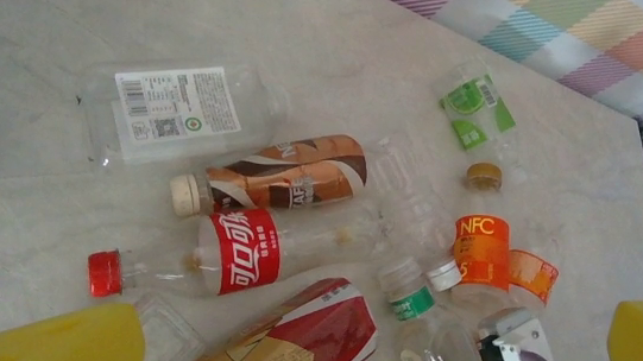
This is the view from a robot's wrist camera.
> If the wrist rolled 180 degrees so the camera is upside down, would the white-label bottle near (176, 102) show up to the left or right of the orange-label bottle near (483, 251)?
right
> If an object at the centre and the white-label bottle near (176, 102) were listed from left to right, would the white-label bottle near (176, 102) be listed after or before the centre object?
before
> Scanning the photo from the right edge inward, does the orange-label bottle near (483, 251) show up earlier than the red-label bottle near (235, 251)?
yes
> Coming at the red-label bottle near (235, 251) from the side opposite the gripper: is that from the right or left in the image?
left
